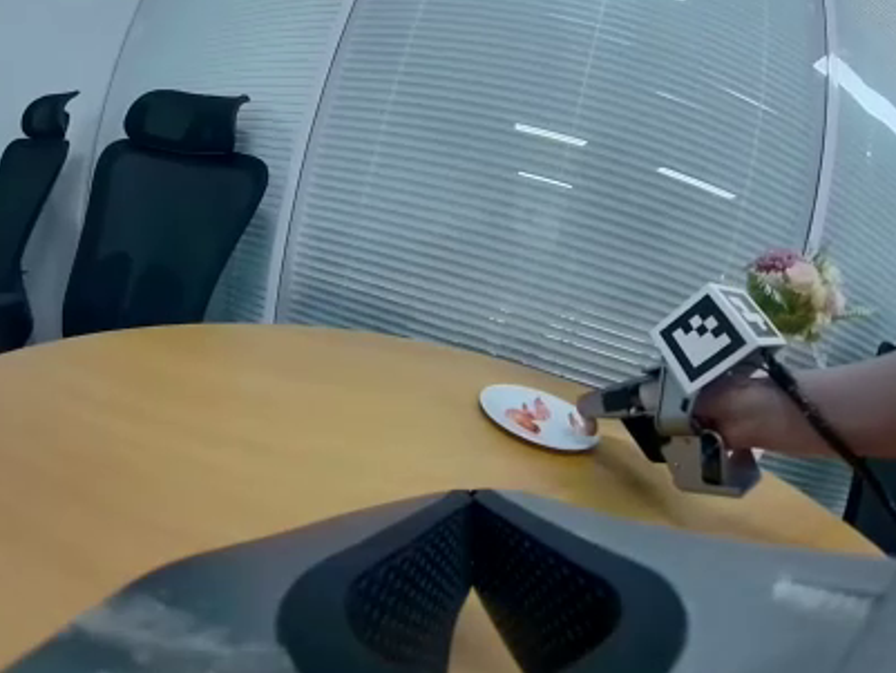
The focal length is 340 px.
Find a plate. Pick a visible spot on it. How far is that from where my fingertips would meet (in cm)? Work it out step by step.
Where the fingertips would meet: at (480, 469), depth ≈ 11.0 cm
Plate: at (539, 412), depth ≈ 40.6 cm
Forward = object depth − fingertip depth = 40.6 − 11.0 = 29.6 cm
Right of the fingertips ≈ 9.4 cm
Down from the fingertips ≈ 7.0 cm
Total distance = √(forward² + right² + down²) = √(29.6² + 9.4² + 7.0²) = 31.8 cm
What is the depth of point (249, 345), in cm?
37.6
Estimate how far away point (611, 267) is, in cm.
59.6
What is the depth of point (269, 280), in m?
0.704
